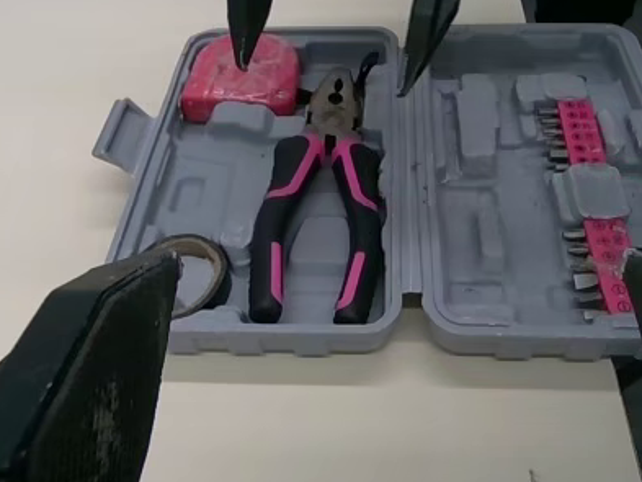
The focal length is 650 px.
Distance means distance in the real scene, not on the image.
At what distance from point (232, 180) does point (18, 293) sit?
10.3 cm

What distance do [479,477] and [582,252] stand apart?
101 mm

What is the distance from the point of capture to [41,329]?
6.9cm

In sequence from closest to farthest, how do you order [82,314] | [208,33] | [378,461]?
[82,314]
[378,461]
[208,33]

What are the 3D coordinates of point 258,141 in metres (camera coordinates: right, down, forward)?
(-0.031, -0.050, 0.322)

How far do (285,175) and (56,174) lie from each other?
120mm

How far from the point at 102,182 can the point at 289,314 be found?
0.414 feet

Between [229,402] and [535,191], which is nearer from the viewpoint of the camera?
[229,402]

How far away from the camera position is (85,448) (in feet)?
0.221

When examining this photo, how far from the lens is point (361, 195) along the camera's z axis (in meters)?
0.280

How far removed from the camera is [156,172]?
300 millimetres

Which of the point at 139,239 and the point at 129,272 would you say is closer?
the point at 129,272

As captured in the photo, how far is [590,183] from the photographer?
0.273 metres

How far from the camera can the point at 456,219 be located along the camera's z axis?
280mm

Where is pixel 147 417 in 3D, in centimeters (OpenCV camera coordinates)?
(-2.3, 2.3, 8.8)

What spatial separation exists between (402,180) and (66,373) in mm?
234

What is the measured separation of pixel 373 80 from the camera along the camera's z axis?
1.109 feet

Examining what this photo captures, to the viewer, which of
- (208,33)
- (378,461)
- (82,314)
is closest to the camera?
(82,314)

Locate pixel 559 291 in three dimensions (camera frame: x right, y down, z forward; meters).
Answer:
(0.095, 0.020, 0.256)

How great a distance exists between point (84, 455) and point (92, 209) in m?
0.256

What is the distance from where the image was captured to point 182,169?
0.312 m

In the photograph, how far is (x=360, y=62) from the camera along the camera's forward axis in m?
0.358

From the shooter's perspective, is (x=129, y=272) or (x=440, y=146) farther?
(x=440, y=146)
